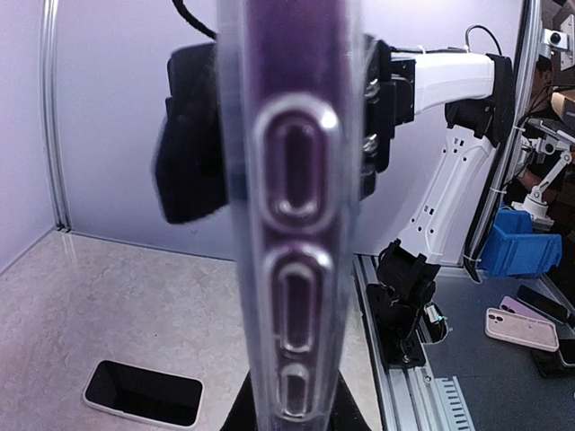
Moving straight along its axis, the tool tip reaches the level of the phone at 156,399 after 12.9 centimeters.
Relative to where the gripper currently aims, the phone at 156,399 lies 16.2 centimeters to the left and 25.7 centimeters down.
